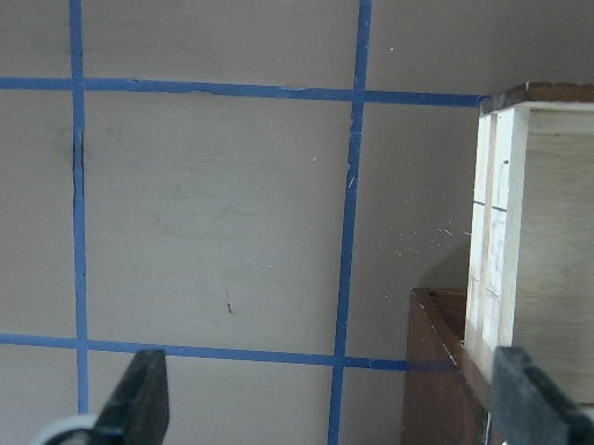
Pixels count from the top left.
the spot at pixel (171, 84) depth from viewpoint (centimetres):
45.7
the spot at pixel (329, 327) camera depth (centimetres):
48.8
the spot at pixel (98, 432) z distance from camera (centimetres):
10.5
